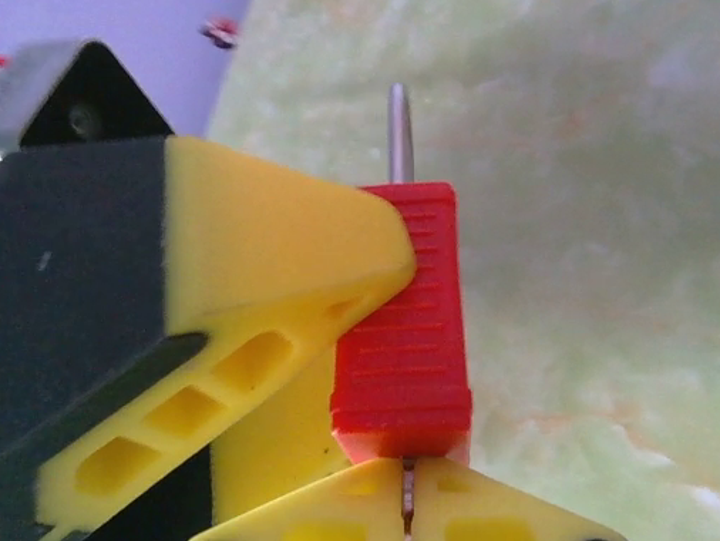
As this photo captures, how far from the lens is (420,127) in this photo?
1.006ft

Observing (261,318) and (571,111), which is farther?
(571,111)

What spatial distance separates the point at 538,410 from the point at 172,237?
17.4 centimetres

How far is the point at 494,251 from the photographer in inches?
9.62

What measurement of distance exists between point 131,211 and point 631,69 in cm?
20.5

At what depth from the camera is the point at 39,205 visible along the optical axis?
84mm

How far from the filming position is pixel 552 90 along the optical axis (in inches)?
9.43

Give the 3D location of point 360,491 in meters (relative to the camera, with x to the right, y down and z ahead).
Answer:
(0.000, 0.031, 0.078)

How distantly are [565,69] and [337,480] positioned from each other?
0.711 ft

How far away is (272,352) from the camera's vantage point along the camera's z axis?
82 millimetres

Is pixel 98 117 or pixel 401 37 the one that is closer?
pixel 98 117

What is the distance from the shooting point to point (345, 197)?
8.7 centimetres

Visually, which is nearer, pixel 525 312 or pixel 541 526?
pixel 541 526

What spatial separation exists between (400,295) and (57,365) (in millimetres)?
47

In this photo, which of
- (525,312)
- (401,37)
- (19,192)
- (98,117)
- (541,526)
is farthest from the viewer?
(401,37)

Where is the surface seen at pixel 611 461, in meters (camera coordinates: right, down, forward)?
(0.085, 0.065, 0.182)

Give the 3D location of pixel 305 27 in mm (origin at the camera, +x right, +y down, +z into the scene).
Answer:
(-45, -200, 457)

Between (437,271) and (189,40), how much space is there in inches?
25.76

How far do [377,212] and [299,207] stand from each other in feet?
0.043

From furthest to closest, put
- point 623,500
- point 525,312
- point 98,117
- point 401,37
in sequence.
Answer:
point 401,37 → point 525,312 → point 623,500 → point 98,117

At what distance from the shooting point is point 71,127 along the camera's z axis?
136 millimetres

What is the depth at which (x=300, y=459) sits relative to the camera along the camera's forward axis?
0.115 metres

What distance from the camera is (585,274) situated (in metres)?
0.207
